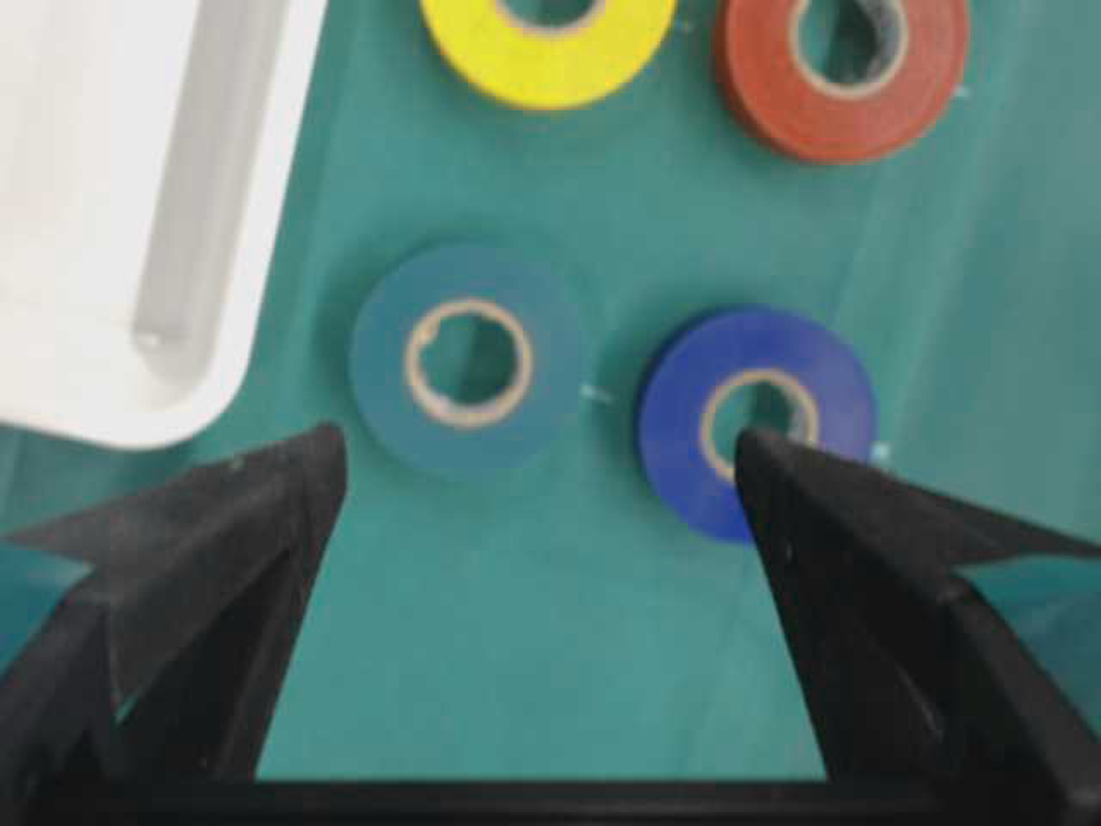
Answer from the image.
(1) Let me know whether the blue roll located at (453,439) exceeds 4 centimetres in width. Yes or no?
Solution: yes
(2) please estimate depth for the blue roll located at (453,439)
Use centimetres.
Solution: The depth of the blue roll located at (453,439) is 33.6 centimetres.
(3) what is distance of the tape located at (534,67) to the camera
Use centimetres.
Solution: The estimated depth of the tape located at (534,67) from the camera is 32.0 centimetres.
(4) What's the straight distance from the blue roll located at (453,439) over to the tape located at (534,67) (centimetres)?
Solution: The distance from the blue roll located at (453,439) to the tape located at (534,67) is 11.3 centimetres.
